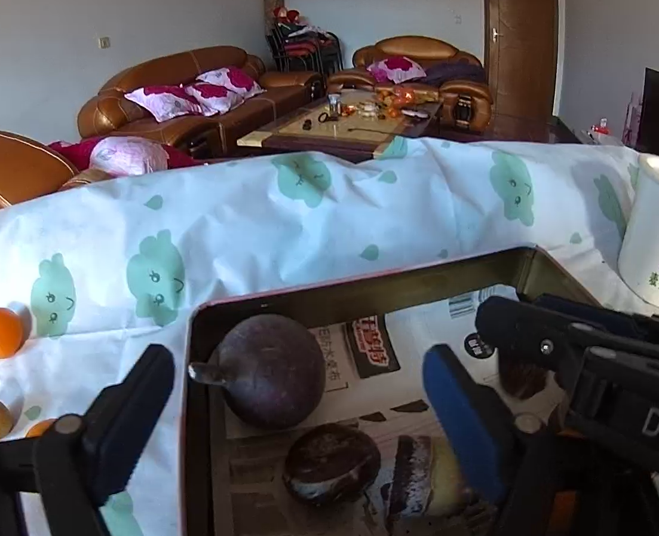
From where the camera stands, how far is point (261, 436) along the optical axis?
0.158 meters

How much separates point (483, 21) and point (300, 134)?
3.254 m

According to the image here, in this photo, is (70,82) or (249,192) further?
(70,82)

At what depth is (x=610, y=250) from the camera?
0.848 feet

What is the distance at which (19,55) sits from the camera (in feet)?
4.442

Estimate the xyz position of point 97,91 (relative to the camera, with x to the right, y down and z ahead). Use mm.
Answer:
(-1675, -1289, 2040)

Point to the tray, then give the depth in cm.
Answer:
(367, 288), 18.8 cm

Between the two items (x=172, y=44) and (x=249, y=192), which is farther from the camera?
(x=172, y=44)

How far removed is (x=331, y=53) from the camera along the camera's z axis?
3643 millimetres

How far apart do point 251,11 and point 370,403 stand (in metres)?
4.547

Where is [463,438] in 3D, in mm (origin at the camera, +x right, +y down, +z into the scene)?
(35, 44, 82)

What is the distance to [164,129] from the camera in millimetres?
1775

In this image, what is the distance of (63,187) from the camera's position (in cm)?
85.2

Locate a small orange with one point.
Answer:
[39,427]

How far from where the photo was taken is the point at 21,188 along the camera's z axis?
0.760 metres

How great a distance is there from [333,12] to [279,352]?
459.1 cm

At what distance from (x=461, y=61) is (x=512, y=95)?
0.917 m

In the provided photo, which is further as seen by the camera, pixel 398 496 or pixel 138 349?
pixel 138 349

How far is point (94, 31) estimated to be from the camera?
182.4 centimetres
